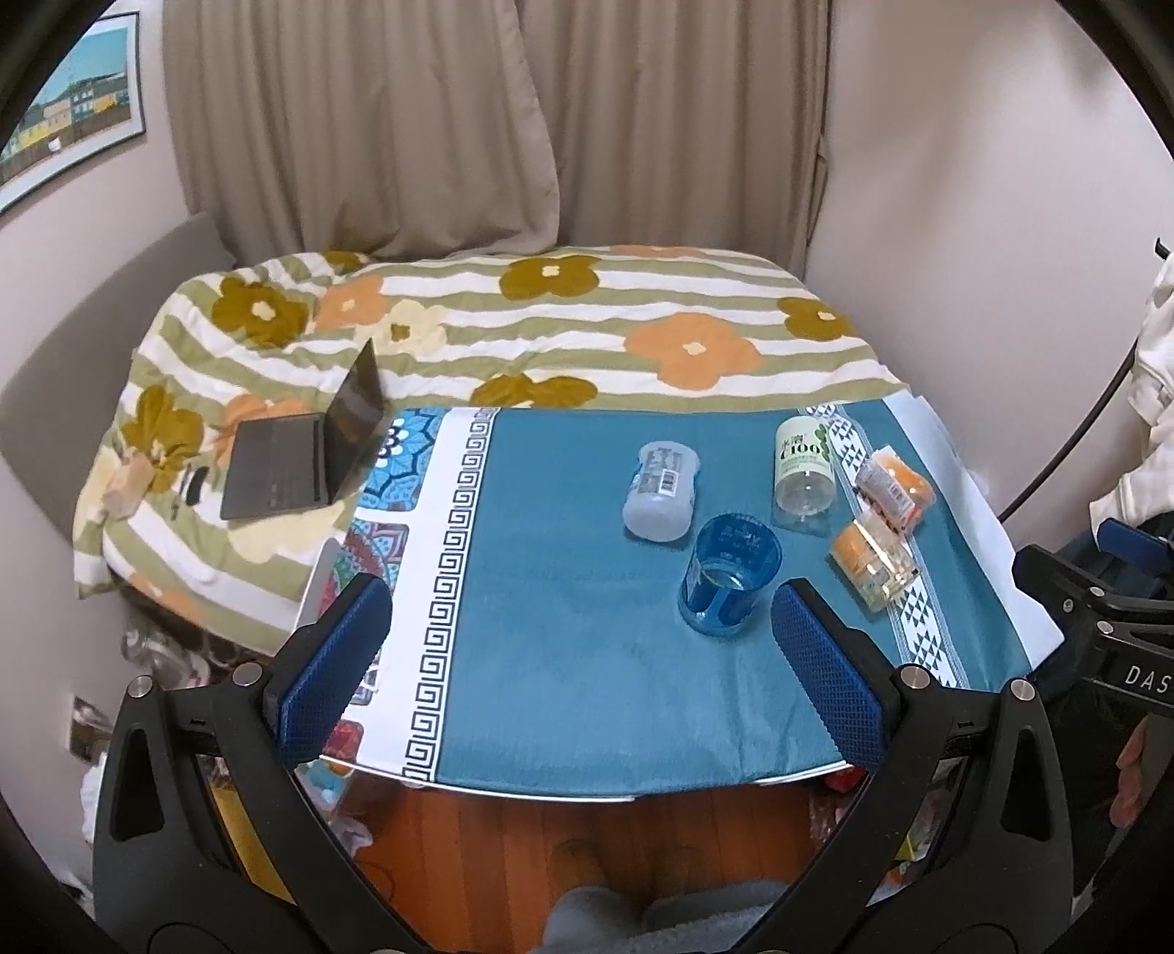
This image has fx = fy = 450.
Which one is closer up, the orange-and-white cup located at column 894, row 486 or the orange-labelled cup located at column 874, row 564?
orange-labelled cup
Jaw opening for the grey-white cup located at column 661, row 491 in centimetres? Number only.
5.7
Tell me: the flowered quilt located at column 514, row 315 or the blue cloth, which is nearer the camera?
blue cloth
Can you estimate how far the open laptop located at column 307, row 454 is from the orange-labelled cup located at column 874, row 564 in centimetres? Number only.
89.0
